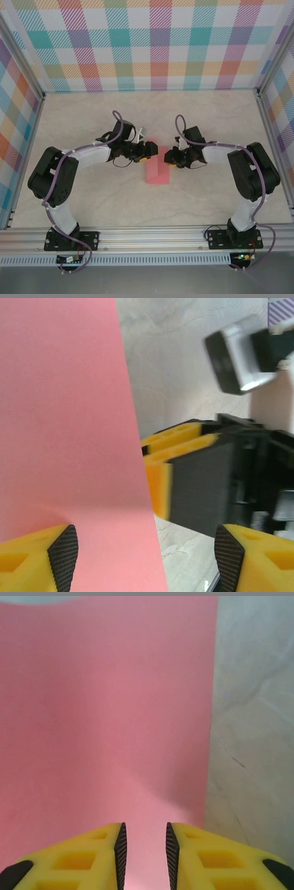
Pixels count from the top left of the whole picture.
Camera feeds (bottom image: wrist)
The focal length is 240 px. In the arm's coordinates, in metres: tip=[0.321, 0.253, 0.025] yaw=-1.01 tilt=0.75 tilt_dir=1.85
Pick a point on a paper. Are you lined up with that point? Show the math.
Paper: at (83, 706)
Spot straight below the gripper: (163, 821)
Gap right in the image ≈ -0.033 m
Gap up in the image ≈ 0.047 m
Image right, in the arm's axes = (cos(yaw), sin(yaw)) = (cos(-1.01), sin(-1.01)) = (0.532, -0.847)
Image up, in the arm's axes = (-sin(yaw), cos(yaw)) = (0.847, 0.532)
Move = gap right × image right + gap up × image up = -0.033 × (0.532, -0.847) + 0.047 × (0.847, 0.532) = (0.022, 0.053) m
Target = tip + move = (0.321, 0.253) + (0.022, 0.053) = (0.343, 0.306) m
Length of the move = √(0.022² + 0.053²) = 0.057 m
Lined up (within 0.02 m)? 0.057 ≥ 0.02, so no
